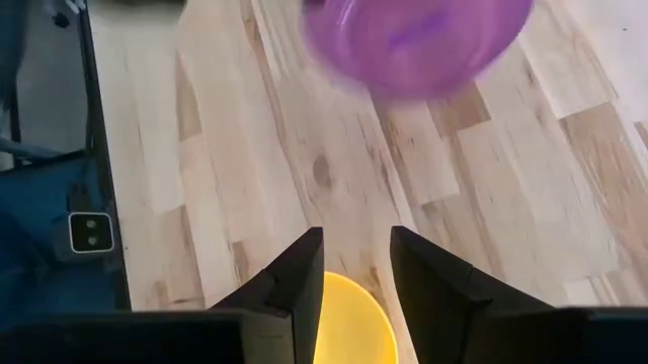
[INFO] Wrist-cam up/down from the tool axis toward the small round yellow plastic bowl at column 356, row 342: down
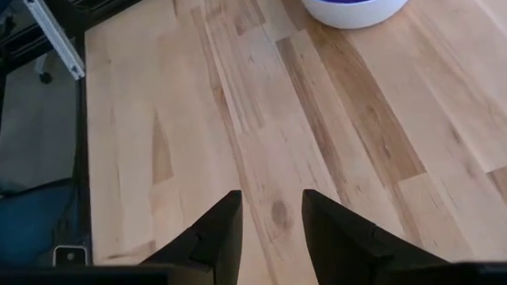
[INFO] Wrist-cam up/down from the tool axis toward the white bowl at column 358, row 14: up
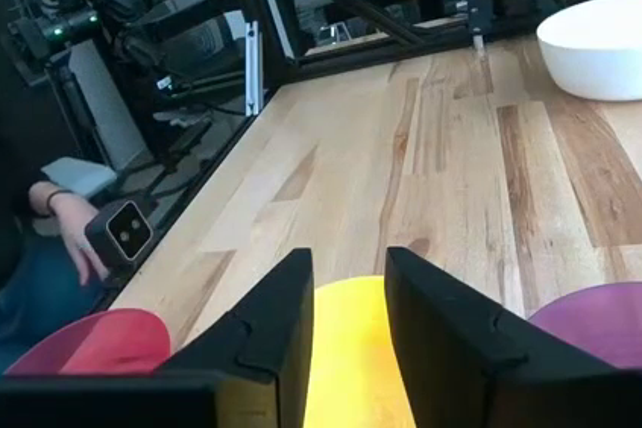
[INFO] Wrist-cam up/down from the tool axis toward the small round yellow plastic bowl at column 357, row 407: down
